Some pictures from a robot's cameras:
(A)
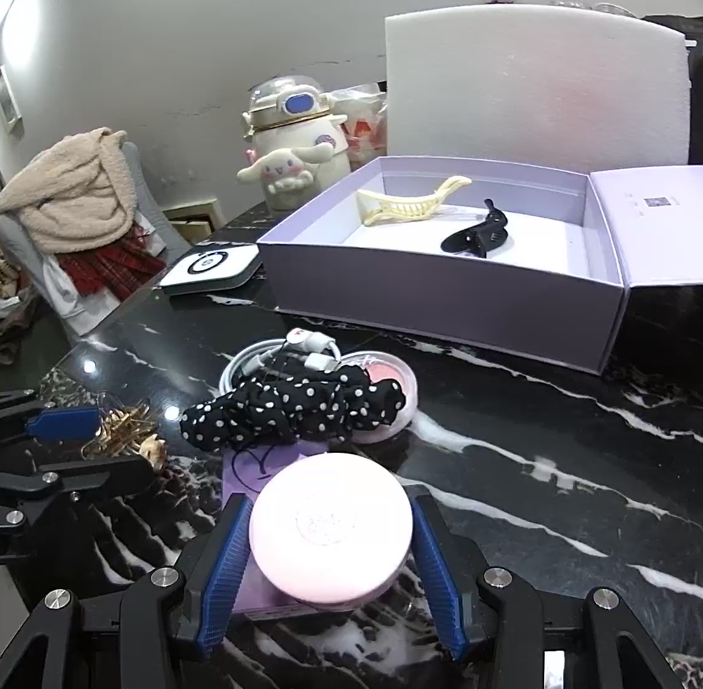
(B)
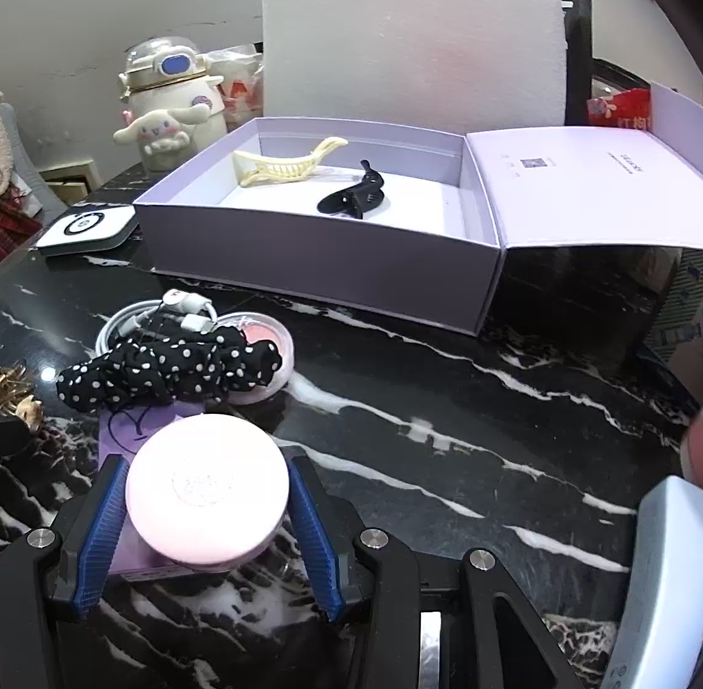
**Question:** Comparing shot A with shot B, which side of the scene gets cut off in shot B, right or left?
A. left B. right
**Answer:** A. left

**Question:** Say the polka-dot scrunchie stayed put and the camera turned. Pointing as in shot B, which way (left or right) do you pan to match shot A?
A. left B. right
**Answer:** A. left

